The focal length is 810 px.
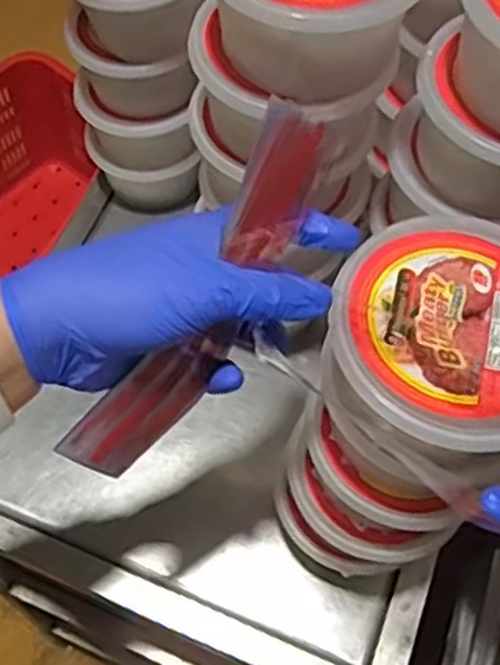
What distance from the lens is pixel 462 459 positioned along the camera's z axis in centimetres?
41.4

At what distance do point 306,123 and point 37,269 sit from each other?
142 millimetres

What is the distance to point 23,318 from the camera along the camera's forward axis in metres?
0.31

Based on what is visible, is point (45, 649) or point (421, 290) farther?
point (45, 649)

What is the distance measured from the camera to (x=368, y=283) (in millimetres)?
391

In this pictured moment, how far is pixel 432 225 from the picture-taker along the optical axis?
41.0 centimetres

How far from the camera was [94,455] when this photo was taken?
37.0 centimetres

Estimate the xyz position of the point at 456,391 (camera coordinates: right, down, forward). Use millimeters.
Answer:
(92, 26, 370)

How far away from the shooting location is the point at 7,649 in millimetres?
1328

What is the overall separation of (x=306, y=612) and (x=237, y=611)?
5.3cm

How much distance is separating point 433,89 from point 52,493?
417 mm

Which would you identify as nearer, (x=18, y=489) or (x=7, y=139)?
(x=18, y=489)

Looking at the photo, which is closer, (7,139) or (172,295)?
(172,295)

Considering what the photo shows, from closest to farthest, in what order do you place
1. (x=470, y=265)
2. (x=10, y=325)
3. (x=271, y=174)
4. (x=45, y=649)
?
(x=10, y=325)
(x=271, y=174)
(x=470, y=265)
(x=45, y=649)

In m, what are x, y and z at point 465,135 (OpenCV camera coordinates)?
(0.116, -0.107, 0.449)

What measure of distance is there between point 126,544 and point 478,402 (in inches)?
14.34

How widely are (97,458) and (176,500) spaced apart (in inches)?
11.79

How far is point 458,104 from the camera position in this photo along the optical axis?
44.7cm

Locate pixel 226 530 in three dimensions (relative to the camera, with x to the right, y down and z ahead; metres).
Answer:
(-0.020, 0.159, 0.653)

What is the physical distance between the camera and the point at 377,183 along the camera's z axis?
1.865ft

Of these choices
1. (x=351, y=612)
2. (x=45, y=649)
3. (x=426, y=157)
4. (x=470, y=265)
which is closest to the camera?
(x=470, y=265)

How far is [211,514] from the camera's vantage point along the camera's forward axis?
65.5 centimetres

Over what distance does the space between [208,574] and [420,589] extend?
162 millimetres
